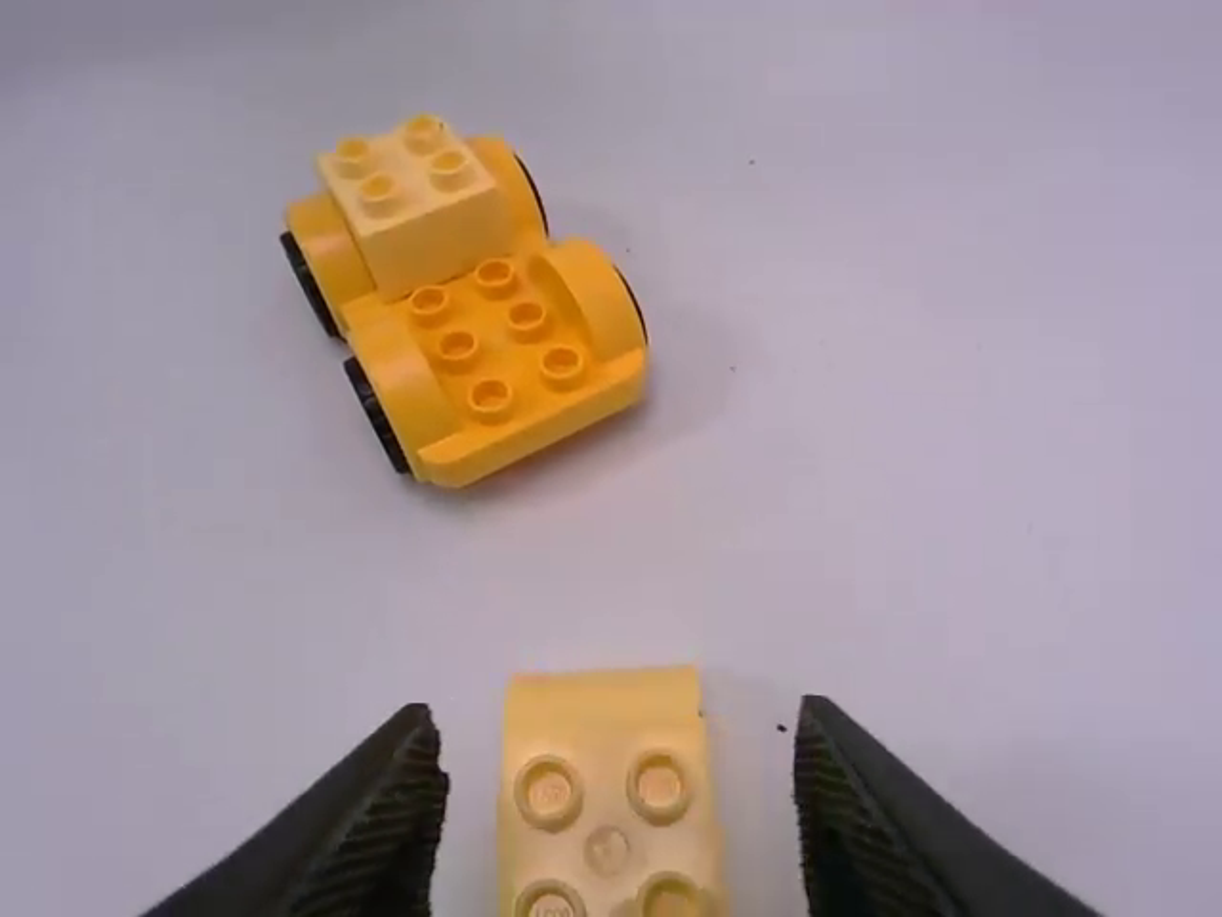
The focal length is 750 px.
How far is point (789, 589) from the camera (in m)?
0.147
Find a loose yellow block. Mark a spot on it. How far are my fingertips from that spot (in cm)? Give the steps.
Where the fingertips would meet: pixel (618, 742), depth: about 9.5 cm
Loose yellow block: pixel (608, 738), depth: about 10.9 cm
Ahead = object depth - fingertip depth = 10.9 - 9.5 = 1.4 cm
Right of the fingertips: about -0.1 cm
Down from the fingertips: about 0.5 cm
Straight-line distance = sqrt(ahead^2 + right^2 + down^2) = sqrt(1.4^2 + (-0.1)^2 + 0.5^2) = 1.5 cm
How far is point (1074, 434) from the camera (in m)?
0.165
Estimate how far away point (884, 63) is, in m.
0.253
